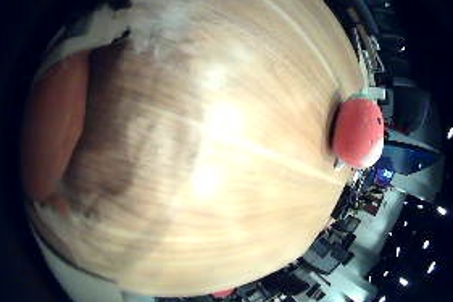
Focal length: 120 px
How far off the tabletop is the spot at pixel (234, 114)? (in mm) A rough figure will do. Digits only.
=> 0
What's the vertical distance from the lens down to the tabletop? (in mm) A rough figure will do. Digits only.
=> 85
